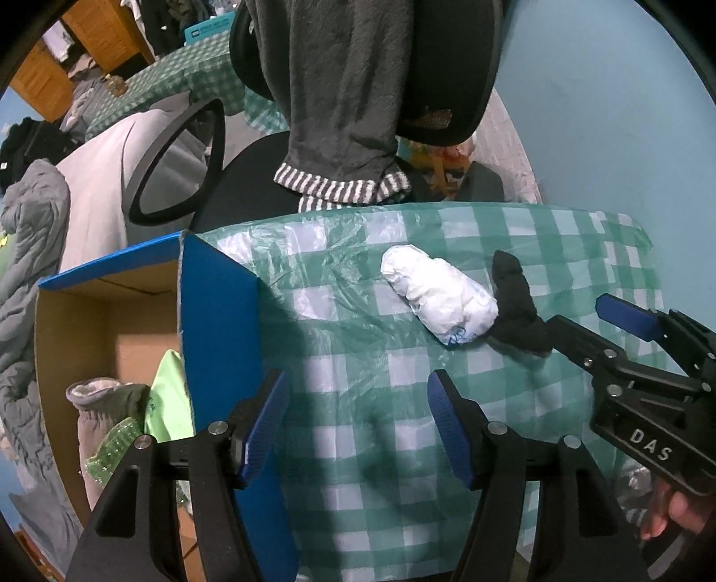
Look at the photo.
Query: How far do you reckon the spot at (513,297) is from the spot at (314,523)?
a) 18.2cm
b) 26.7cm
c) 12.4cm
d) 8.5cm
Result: b) 26.7cm
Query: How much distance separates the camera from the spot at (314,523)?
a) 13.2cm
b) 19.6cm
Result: b) 19.6cm
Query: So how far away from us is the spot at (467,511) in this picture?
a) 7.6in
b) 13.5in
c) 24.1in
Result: a) 7.6in
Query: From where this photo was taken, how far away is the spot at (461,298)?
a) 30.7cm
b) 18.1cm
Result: b) 18.1cm
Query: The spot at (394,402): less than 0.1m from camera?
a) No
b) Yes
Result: a) No
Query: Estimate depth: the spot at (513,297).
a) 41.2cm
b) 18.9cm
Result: b) 18.9cm
